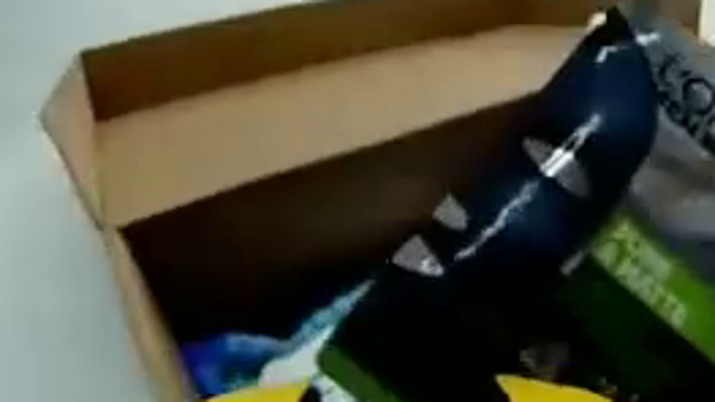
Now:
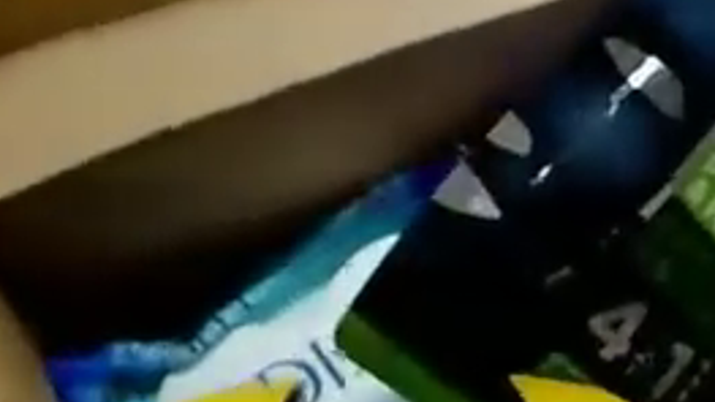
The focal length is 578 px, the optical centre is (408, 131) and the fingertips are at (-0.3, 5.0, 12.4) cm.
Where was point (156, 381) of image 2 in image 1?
[259, 365]
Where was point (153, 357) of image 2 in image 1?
[259, 346]
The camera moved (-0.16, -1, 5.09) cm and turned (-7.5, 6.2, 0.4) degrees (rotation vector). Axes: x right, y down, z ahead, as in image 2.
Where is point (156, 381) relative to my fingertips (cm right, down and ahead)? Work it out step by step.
Same point in image 1: (259, 365)
Lens distortion: too large to triangulate
Depth ≈ 13.6 cm
Right of the camera ≈ -6.9 cm
Down from the camera ≈ 6.8 cm
From the fingertips = (right, down, depth) − fingertips = (-6.9, 6.8, 13.6) − (-0.3, 5.0, 12.4) = (-6.6, 1.8, 1.2) cm
Between the fingers? no
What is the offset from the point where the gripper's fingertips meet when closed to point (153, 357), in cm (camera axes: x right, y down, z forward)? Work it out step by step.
Same point in image 1: (259, 346)
Lens distortion: too large to triangulate
Depth ≈ 13.9 cm
Right of the camera ≈ -7.0 cm
Down from the camera ≈ 6.2 cm
From the fingertips = (right, down, depth) − fingertips = (-7.0, 6.2, 13.9) − (-0.3, 5.0, 12.4) = (-6.7, 1.2, 1.5) cm
Between the fingers? no
